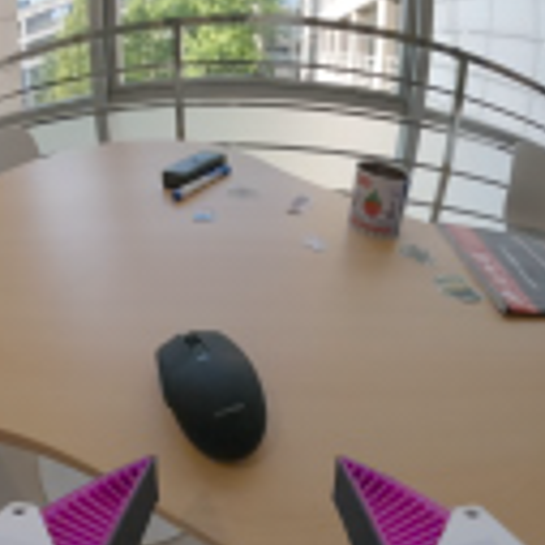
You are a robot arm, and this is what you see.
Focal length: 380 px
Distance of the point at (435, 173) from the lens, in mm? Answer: 1736mm.
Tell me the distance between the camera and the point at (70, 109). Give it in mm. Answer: 1641mm.
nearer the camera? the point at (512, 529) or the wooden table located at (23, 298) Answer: The point at (512, 529).
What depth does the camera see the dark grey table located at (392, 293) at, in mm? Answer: Not in view.
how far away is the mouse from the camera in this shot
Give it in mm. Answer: 222mm.
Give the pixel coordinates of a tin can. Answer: (384, 199)
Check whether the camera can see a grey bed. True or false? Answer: False.
